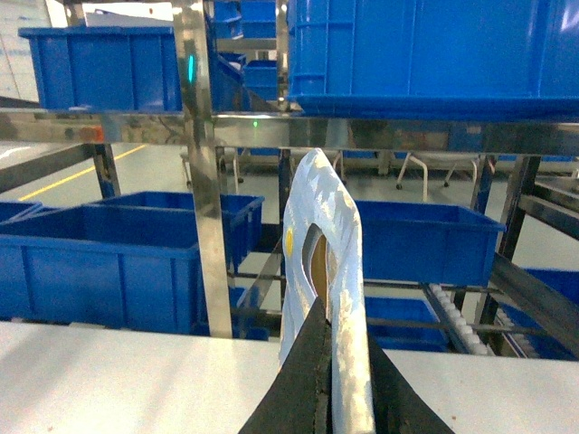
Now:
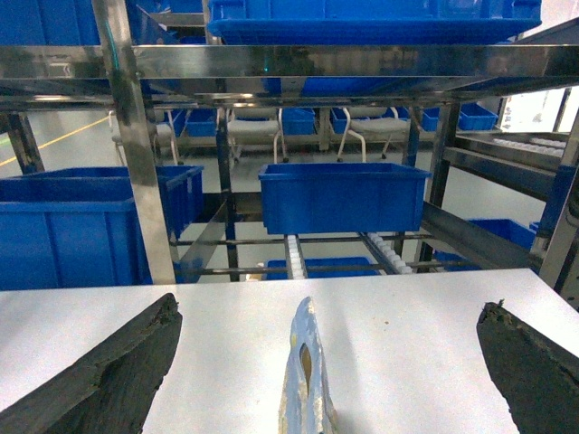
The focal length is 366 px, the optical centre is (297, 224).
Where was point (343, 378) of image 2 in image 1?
out of view
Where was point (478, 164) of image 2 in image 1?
[557, 217]
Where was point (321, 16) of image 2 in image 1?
[405, 92]
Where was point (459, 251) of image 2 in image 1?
[534, 317]
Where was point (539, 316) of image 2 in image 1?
out of view
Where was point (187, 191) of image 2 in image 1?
[247, 224]
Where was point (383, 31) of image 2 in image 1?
[471, 105]
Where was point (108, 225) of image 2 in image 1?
[172, 270]
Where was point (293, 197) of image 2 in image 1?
hidden
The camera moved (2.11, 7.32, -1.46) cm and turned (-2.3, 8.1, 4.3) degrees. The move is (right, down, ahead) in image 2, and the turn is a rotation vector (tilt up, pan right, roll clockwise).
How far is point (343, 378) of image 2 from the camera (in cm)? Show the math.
In image 1: out of view, so can't triangulate
Estimated depth ≈ 41.5 cm
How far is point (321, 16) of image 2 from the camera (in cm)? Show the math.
In image 1: (405, 92)
Lens distortion: small
Without the rotation = (405, 92) rotated by (2.3, -8.1, -4.3) degrees = (341, 74)
Disparity in y = 74 - 16 = 58 px
Pixels from centre = 74 - 224 = -150 px
Depth = (focal length * move down - pixels from centre * move ahead) / disparity = (366 * 7.32 - (-150) * (-1.46)) / 58 = (2679.12 - 219) / 58 = 2460.12 / 58 = 42.4 cm
